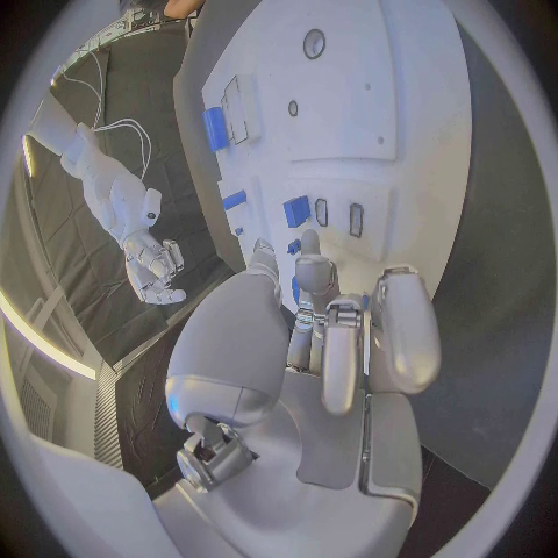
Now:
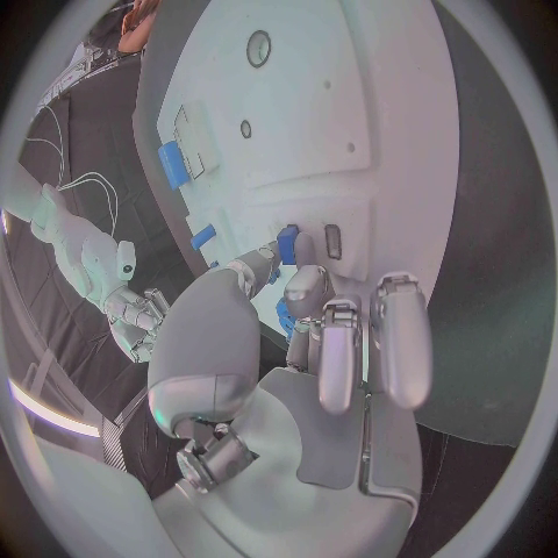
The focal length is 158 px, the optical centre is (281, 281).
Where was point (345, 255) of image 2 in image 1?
[365, 234]
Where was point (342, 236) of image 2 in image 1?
[364, 216]
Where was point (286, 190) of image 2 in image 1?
[321, 168]
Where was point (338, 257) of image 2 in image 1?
[358, 235]
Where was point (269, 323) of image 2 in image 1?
[284, 301]
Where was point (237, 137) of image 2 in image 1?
[284, 114]
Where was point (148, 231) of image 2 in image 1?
[174, 193]
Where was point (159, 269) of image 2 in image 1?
[180, 231]
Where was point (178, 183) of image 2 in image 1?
[216, 147]
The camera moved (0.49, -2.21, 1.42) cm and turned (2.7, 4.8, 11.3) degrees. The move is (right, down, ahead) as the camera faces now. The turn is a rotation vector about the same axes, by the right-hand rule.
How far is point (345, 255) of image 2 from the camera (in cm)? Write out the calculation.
Match in image 1: (365, 234)
Lens distortion: too large to triangulate
Depth by eye ≈ 11.1 cm
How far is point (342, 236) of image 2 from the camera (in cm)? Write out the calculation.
Match in image 1: (364, 216)
Lens distortion: too large to triangulate
Depth by eye ≈ 10.5 cm
